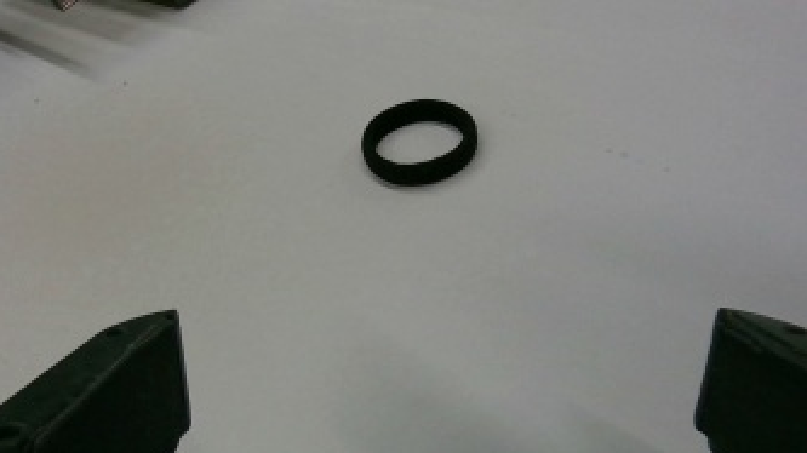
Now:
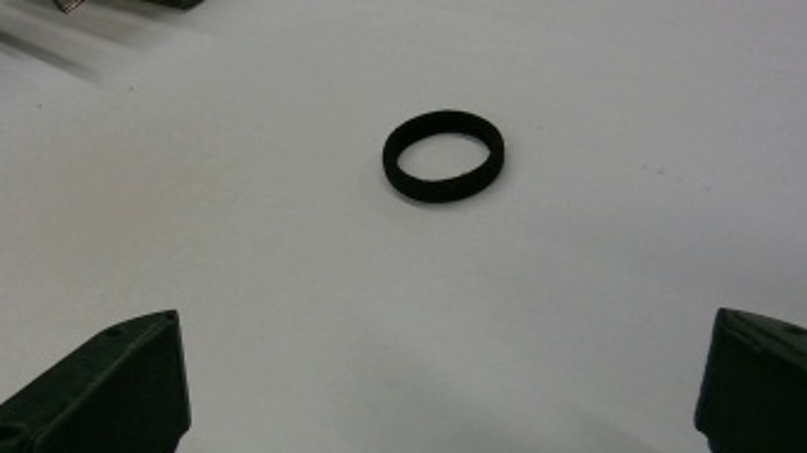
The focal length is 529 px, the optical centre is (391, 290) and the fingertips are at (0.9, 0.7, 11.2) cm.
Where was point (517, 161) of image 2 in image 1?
[490, 145]
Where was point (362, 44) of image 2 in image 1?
[345, 39]
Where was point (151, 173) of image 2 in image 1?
[143, 162]
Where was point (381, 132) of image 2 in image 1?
[361, 120]
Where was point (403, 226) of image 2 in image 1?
[381, 209]
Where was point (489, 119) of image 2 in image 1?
[463, 107]
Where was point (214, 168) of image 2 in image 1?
[203, 156]
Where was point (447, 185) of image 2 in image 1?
[421, 168]
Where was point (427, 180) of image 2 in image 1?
[403, 164]
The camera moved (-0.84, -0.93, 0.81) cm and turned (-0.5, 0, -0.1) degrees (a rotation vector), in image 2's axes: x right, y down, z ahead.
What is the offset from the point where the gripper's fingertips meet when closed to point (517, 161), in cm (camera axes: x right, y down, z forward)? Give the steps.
Match in image 1: (490, 145)
Lens distortion: small
Without the rotation = (490, 145) rotated by (0.5, 0, 0.1) degrees = (490, 140)
Parallax in x = 490 - 517 = -27 px
Pixels from centre = 490 - 391 = 99 px
Depth = (focal length × move right - pixels from centre × move ahead) / parallax = (529 × (-0.84) - 99 × 0.81) / (-27) = (-444.36 - 80.19) / (-27) = -524.55 / (-27) = 19.4 cm
Right of the camera = (x - centre x) × depth / focal length = (517 - 391) × 19.4 / 529 = 4.6 cm
Down from the camera = (y - centre y) × depth / focal length = (161 - 290) × 19.4 / 529 = -4.7 cm
From the fingertips = (right, down, depth) - fingertips = (4.6, -4.7, 19.4) - (0.9, 0.7, 11.2) = (3.7, -5.4, 8.2) cm
Would the fingertips close on that exact spot? no
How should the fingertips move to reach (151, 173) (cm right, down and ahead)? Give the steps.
Match in image 1: (143, 162)
Lens distortion: small
Without the rotation = (143, 162) rotated by (0.5, 0, 0.1) degrees = (143, 157)
Parallax in y = 157 - 173 = -16 px
Pixels from centre = 157 - 290 = -133 px
Depth = (focal length × move down - pixels from centre × move ahead) / parallax = (529 × (-0.93) - (-133) × 0.81) / (-16) = (-491.97 - (-107.73)) / (-16) = -384.24 / (-16) = 24.0 cm
Right of the camera = (x - centre x) × depth / focal length = (151 - 391) × 24.0 / 529 = -10.9 cm
Down from the camera = (y - centre y) × depth / focal length = (173 - 290) × 24.0 / 529 = -5.3 cm
From the fingertips = (right, down, depth) - fingertips = (-10.9, -5.3, 24.0) - (0.9, 0.7, 11.2) = (-11.8, -6.0, 12.8) cm
Would the fingertips close on that exact spot? no
